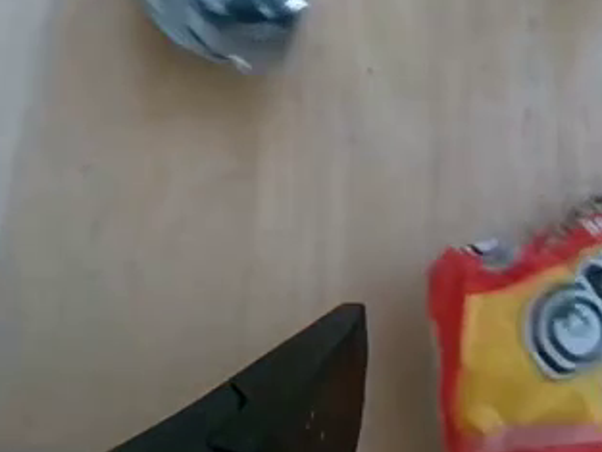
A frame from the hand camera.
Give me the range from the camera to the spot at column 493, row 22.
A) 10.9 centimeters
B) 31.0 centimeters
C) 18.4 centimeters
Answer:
C
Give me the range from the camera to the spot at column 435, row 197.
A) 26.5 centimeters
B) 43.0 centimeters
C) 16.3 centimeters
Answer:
C
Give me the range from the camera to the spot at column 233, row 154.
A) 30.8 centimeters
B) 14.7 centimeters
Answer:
B
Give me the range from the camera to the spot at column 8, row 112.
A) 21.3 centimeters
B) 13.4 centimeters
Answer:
B
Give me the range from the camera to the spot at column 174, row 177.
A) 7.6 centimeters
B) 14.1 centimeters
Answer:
B
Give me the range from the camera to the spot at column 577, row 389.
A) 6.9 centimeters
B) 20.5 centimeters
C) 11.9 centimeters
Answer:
C
